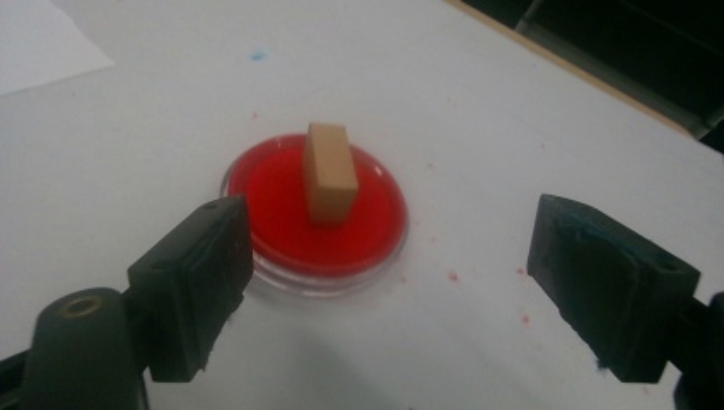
range to pixel column 492, row 86:
307 mm.
additional distance pixel column 236, row 38 beyond pixel column 164, row 299:
179 mm.
pixel column 670, row 325 camera range:
66 mm.
pixel column 123, row 159 depth estimate:
157 mm.
est. distance pixel column 164, row 299 to pixel column 123, row 159:
121 mm.
